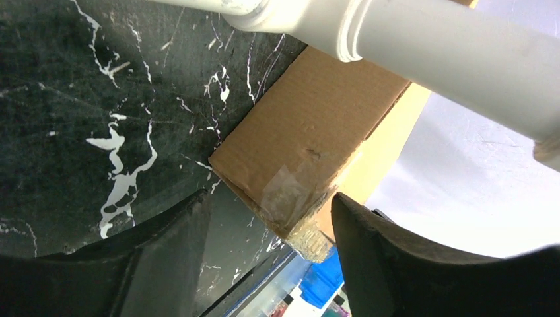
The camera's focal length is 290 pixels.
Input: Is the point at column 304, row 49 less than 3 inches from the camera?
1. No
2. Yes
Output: 1
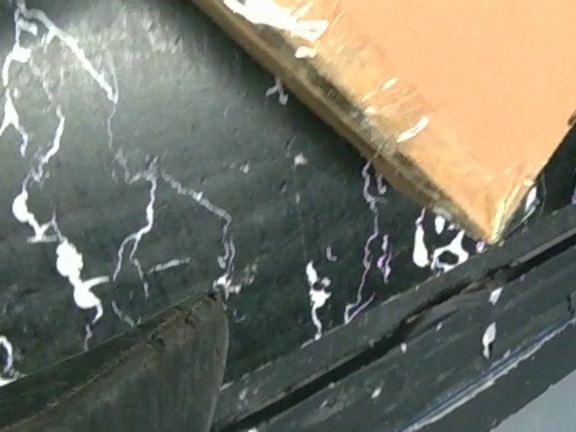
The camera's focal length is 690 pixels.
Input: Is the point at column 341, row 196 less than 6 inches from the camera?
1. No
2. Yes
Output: 1
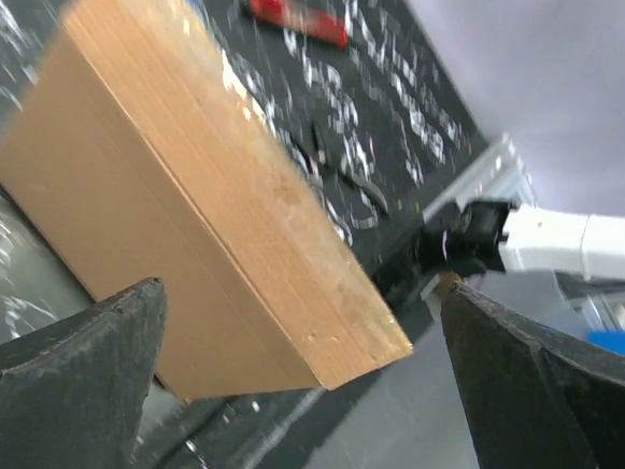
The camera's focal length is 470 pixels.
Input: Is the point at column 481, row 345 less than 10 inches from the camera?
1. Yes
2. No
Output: 1
